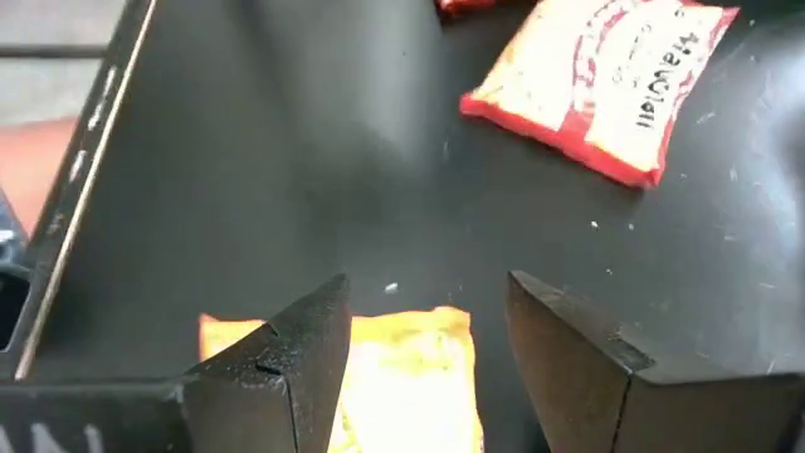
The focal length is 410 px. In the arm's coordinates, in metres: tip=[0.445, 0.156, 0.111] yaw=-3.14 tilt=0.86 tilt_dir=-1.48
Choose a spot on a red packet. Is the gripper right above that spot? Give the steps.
Red packet: at (585, 88)
Going straight down, the gripper lands at: (442, 354)
Error right in the picture ≈ 0.089 m
Error up in the picture ≈ 0.149 m
Picture right, in the arm's axes = (cos(yaw), sin(yaw)) = (cos(-3.14), sin(-3.14)) = (-1.000, -0.002)
Picture up, in the arm's axes = (-sin(yaw), cos(yaw)) = (0.002, -1.000)
Move = error right · picture right + error up · picture up = 0.089 · (-1.000, -0.002) + 0.149 · (0.002, -1.000) = (-0.089, -0.149) m
Target = tip + move = (0.445, 0.156) + (-0.089, -0.149) = (0.356, 0.007) m
Length of the move = √((-0.089)² + (-0.149)²) = 0.174 m
Lined up (within 0.02 m)? 0.174 ≥ 0.02, so no
